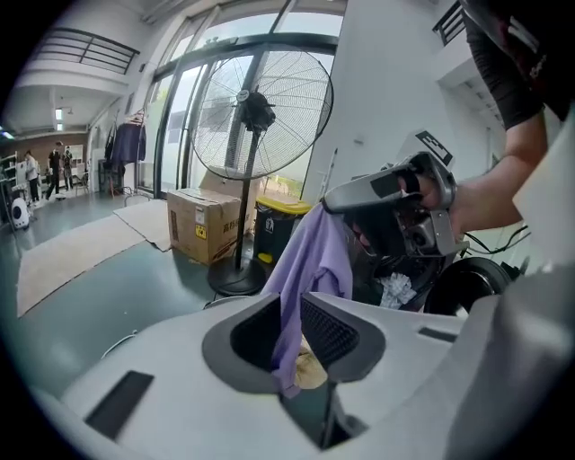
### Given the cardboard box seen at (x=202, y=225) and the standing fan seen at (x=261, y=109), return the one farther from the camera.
the cardboard box

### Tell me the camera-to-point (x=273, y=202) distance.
36.1 inches

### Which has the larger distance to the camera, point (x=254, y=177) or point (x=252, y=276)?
point (x=252, y=276)

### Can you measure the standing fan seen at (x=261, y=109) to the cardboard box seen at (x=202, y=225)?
29.9 inches

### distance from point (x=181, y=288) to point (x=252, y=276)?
18.7 inches

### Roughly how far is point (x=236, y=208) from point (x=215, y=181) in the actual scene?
14.1 inches

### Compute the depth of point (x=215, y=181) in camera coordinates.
43.5 inches

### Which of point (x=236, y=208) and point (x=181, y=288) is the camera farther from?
point (x=236, y=208)

